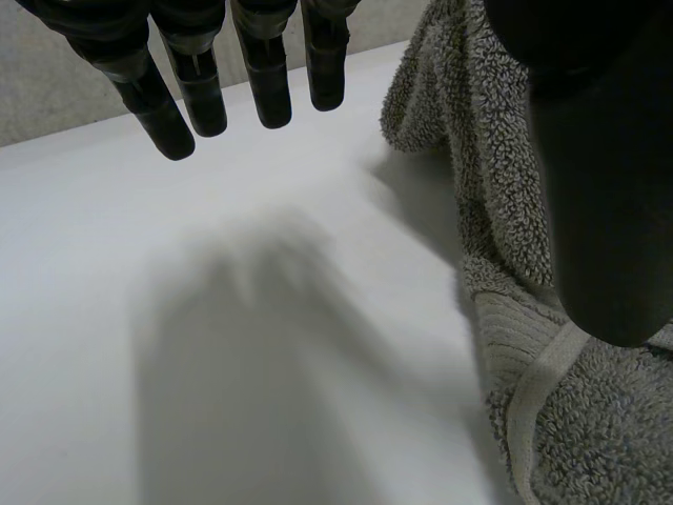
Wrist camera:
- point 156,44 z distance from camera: 60.1 centimeters.
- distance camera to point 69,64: 56.6 centimeters.
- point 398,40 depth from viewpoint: 78.3 centimeters.
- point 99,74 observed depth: 58.6 centimeters.
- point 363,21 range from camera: 73.4 centimeters.
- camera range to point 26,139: 57.8 centimeters.
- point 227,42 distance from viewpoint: 64.7 centimeters.
